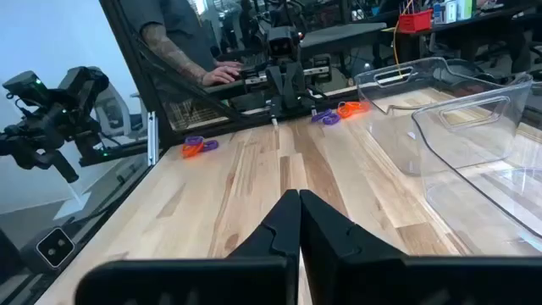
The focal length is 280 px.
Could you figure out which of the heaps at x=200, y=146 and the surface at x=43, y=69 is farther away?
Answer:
the surface at x=43, y=69
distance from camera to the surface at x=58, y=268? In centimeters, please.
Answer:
approximately 38.5 cm
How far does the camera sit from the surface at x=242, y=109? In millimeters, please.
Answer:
approximately 801 mm
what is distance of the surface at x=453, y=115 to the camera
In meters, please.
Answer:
approximately 0.339 m
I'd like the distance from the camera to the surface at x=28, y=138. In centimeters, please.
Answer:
approximately 59.0 cm
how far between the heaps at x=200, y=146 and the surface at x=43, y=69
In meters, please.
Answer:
approximately 2.210 m
